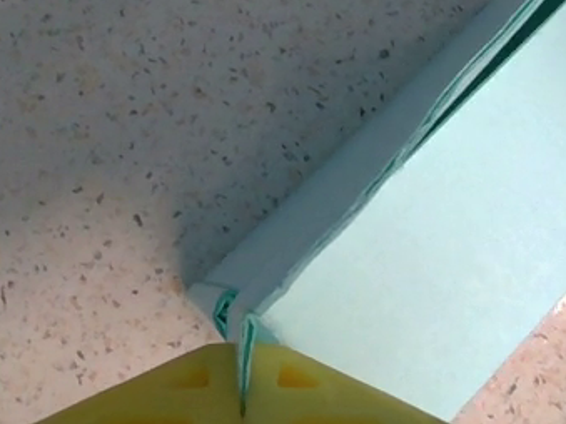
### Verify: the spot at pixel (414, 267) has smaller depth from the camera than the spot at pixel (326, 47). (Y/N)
Y

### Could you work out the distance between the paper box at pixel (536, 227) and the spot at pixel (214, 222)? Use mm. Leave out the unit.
117

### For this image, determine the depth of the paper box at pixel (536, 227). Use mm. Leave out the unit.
123

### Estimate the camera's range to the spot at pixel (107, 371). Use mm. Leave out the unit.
210

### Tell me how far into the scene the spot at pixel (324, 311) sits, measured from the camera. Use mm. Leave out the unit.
114

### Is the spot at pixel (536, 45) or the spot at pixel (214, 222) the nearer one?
spot at pixel (536, 45)

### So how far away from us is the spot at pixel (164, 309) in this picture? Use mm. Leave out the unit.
214

